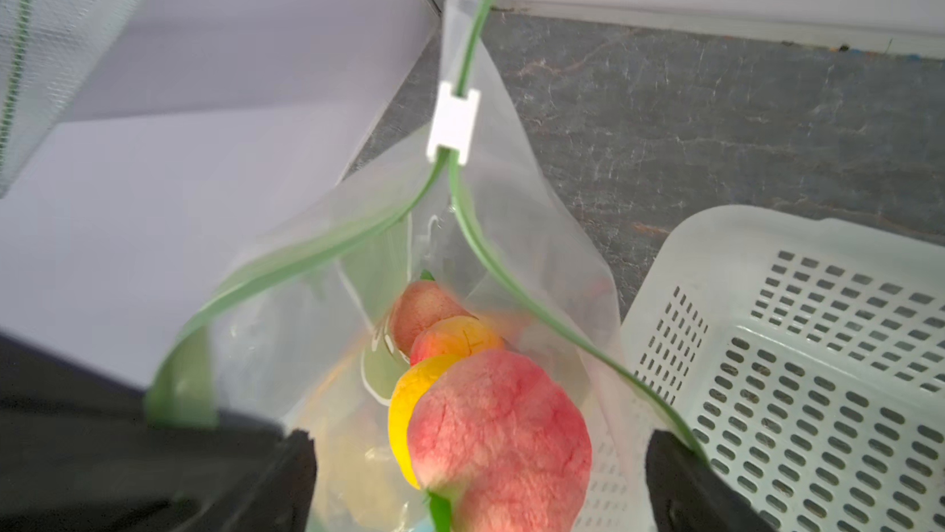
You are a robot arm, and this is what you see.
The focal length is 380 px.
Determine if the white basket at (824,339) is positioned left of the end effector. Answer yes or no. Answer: no
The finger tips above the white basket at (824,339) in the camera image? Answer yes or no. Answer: No.
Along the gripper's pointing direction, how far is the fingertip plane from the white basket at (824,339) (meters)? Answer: About 0.123 m along the axis.
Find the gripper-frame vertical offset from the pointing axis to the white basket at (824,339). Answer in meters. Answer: Move the gripper 0.068 m down.
